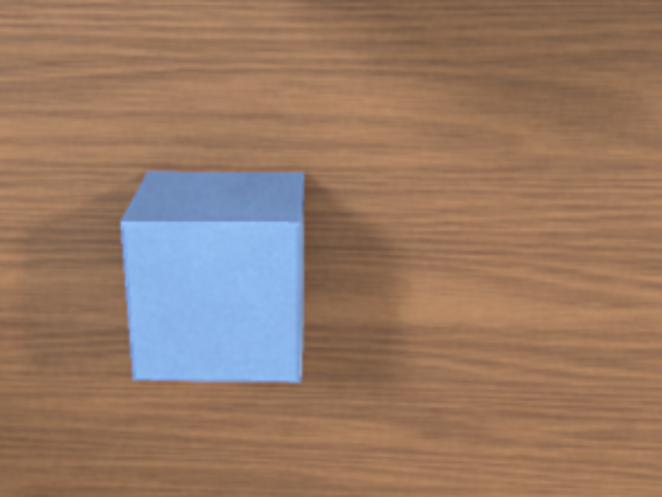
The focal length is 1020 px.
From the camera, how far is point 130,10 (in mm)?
224

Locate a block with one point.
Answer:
[215,276]

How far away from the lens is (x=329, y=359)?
0.254 meters

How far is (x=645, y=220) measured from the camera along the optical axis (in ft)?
0.793

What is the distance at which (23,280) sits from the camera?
246 mm

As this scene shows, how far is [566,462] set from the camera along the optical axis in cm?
26.5

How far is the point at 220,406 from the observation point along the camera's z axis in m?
0.259
